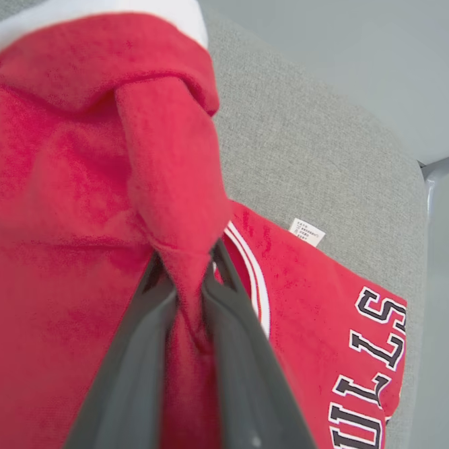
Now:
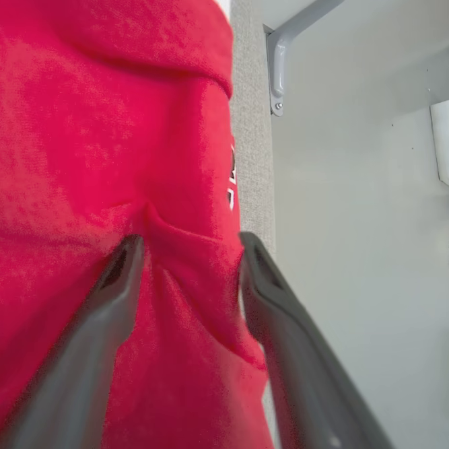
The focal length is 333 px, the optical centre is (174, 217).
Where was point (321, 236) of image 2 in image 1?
out of view
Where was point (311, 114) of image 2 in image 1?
out of view
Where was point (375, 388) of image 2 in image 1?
out of view
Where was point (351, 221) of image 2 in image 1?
out of view
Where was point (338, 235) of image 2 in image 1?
out of view
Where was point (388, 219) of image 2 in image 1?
out of view
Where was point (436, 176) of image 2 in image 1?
out of view
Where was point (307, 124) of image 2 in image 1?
out of view
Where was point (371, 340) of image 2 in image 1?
out of view
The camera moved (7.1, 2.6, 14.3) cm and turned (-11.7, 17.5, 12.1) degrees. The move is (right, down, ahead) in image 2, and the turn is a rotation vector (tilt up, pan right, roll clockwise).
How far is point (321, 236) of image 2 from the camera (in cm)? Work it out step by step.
In image 1: out of view, so can't triangulate
Depth by eye ≈ 94.9 cm
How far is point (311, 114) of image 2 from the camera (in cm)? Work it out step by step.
In image 1: out of view, so can't triangulate
Depth by eye ≈ 101.1 cm
